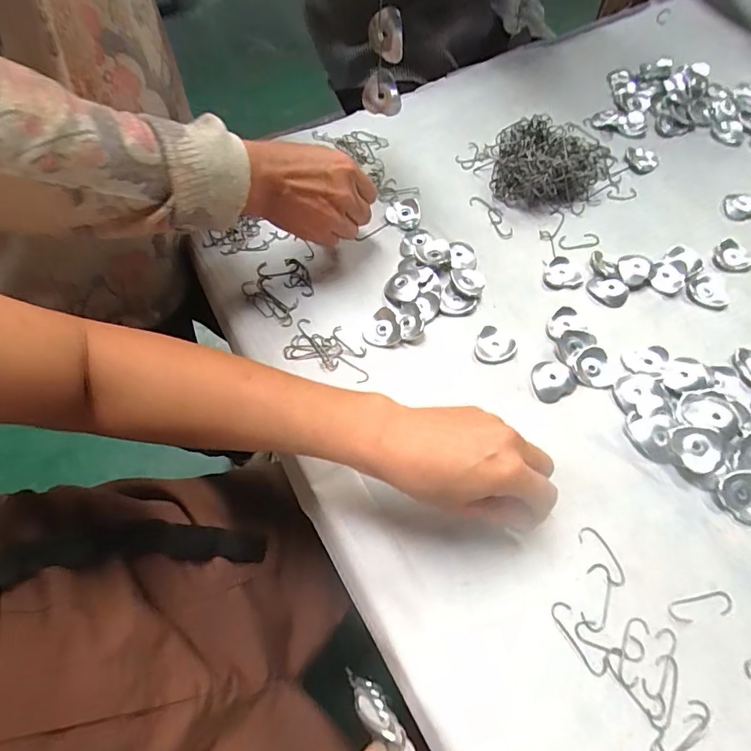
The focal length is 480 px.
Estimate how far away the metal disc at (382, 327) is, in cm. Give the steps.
Edge pixels: (383, 306), (383, 348)
Real span: about 3.7 cm
Apparent span = 348 - 306 = 42 px
Depth = focal length * real span / apparent span = 480 * 3.7 / 42 = 42.3 cm
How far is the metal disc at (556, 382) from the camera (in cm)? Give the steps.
Edge pixels: (531, 382), (576, 382)
Real span: about 3.9 cm
Apparent span = 576 - 531 = 45 px
Depth = focal length * real span / apparent span = 480 * 3.9 / 45 = 41.6 cm
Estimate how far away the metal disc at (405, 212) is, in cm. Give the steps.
Edge pixels: (384, 215), (421, 215)
Real span: about 3.8 cm
Apparent span = 421 - 384 = 37 px
Depth = focal length * real span / apparent span = 480 * 3.8 / 37 = 49.3 cm
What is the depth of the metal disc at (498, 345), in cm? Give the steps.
Edge pixels: (474, 347), (517, 347)
Real span: about 3.8 cm
Apparent span = 517 - 474 = 43 px
Depth = focal length * real span / apparent span = 480 * 3.8 / 43 = 42.4 cm
